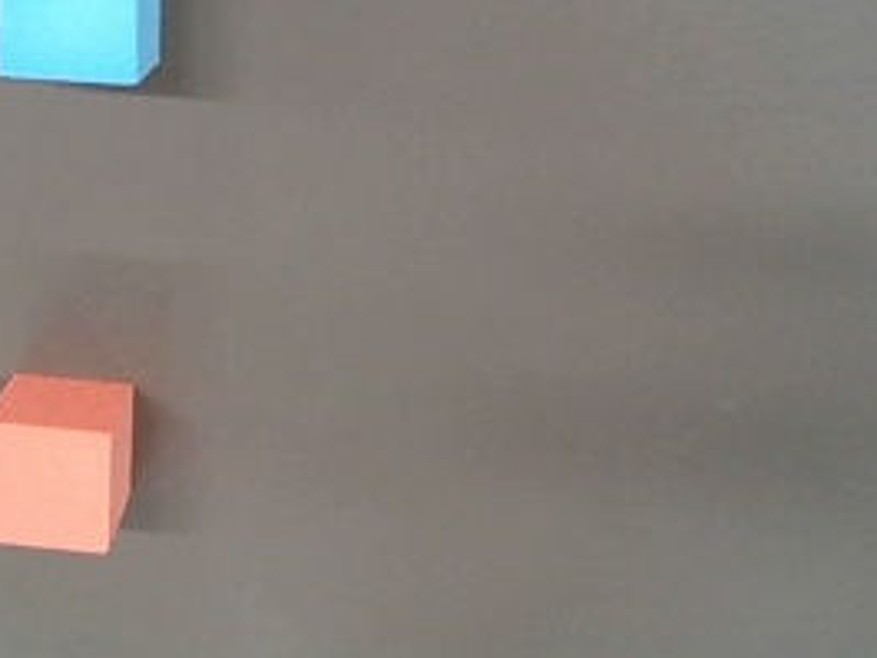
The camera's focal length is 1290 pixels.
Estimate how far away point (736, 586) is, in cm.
66.2
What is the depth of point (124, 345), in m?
0.630
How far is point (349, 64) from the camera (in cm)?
58.4
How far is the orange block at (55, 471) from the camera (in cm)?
62.3
